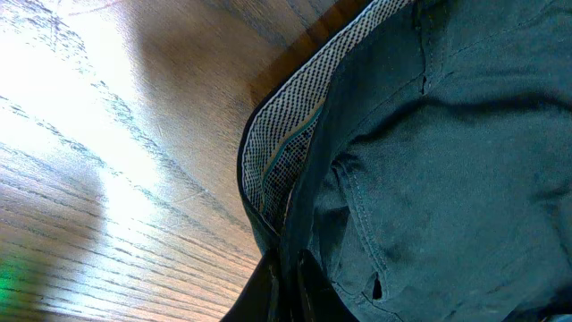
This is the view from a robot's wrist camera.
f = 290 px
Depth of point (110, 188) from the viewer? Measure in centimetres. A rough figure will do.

~12 centimetres.

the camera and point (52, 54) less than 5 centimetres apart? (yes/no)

No.

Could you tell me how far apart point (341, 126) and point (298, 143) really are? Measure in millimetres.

~24 millimetres.

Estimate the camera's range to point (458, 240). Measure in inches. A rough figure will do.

~8 inches.

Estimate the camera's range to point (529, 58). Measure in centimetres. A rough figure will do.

~16 centimetres.

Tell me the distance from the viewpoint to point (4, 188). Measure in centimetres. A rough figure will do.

~10 centimetres.

